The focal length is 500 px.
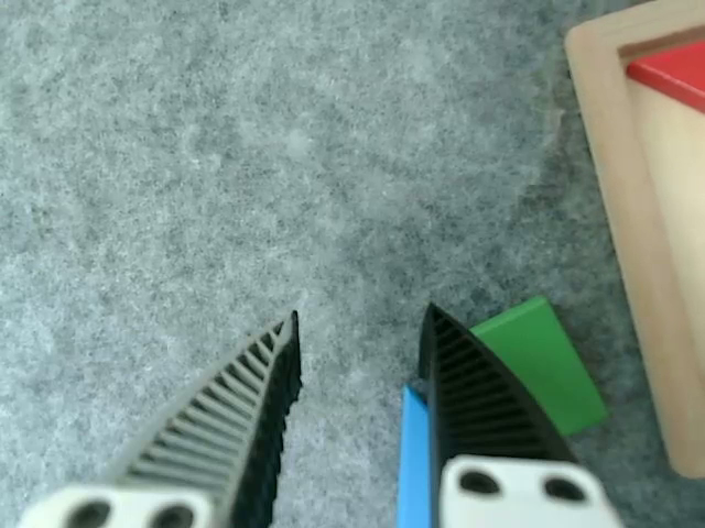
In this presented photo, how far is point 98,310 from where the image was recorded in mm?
165

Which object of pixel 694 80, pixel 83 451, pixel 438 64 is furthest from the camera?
pixel 83 451

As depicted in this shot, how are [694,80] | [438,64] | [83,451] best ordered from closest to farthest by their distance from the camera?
[694,80]
[438,64]
[83,451]

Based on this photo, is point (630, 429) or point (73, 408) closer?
point (630, 429)

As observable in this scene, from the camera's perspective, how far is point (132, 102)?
0.531 ft

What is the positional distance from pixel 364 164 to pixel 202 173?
2.04 inches

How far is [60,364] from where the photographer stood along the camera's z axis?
0.168 meters

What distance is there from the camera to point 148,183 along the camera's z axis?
0.527 ft

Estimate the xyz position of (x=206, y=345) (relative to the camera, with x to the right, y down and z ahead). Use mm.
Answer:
(-45, 24, 156)

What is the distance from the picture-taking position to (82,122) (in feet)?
0.545

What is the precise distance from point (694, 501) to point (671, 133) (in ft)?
0.311

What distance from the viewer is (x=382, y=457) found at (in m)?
0.144

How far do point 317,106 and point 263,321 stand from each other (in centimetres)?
6.7

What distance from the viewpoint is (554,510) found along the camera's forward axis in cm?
7.1

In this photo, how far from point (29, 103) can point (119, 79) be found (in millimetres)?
36

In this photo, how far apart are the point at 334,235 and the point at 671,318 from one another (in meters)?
0.092

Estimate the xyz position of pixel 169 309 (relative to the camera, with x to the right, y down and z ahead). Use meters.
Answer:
(-0.058, 0.013, 0.159)

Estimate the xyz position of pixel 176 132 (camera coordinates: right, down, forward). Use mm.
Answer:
(-55, -43, 158)

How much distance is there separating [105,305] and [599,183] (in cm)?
15.4

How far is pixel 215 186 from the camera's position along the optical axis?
0.156 m

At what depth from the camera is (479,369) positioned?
0.104 m

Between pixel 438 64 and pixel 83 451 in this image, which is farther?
pixel 83 451

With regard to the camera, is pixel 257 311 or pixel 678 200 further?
pixel 257 311
